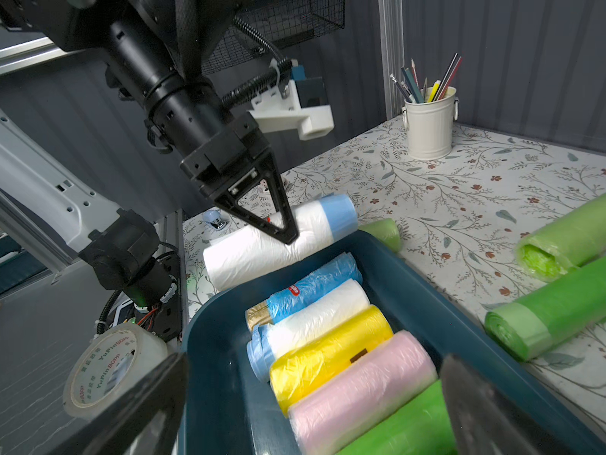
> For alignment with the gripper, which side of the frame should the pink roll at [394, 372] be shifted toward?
left
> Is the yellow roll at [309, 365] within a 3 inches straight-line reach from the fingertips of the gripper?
no
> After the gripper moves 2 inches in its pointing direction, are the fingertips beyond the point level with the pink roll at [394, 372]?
no
